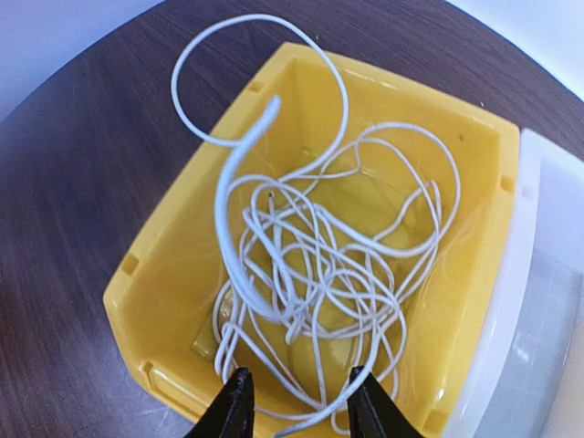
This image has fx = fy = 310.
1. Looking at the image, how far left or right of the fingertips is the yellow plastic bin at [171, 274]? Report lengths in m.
0.052m left
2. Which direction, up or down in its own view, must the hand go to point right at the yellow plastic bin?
up
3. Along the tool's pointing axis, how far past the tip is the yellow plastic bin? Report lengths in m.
0.034m
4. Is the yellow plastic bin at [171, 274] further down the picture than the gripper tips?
no
